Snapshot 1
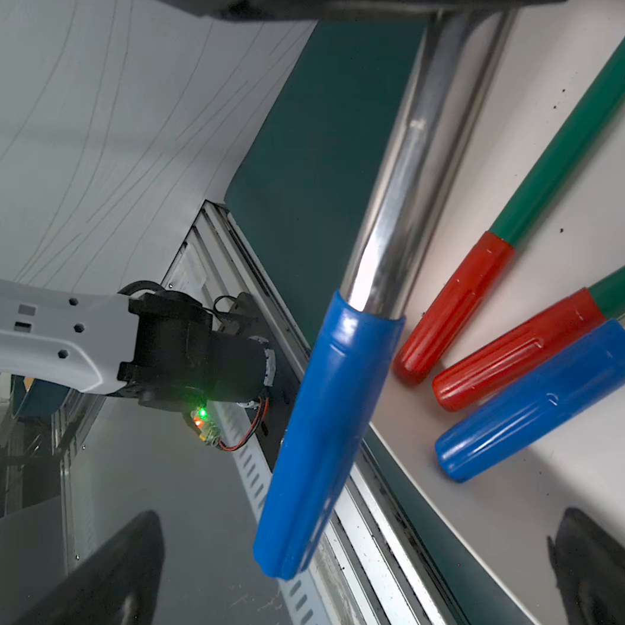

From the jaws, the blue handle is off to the right as seen in the photo.
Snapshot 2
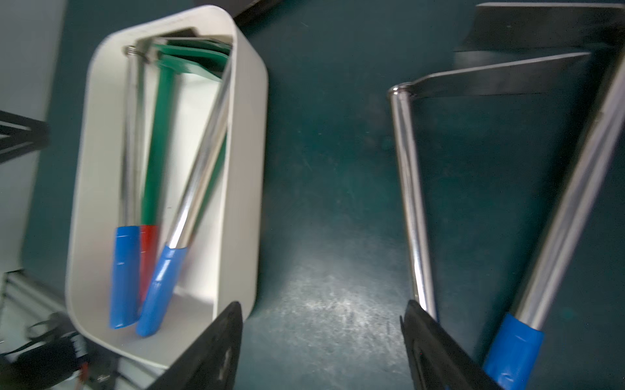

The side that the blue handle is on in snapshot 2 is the left.
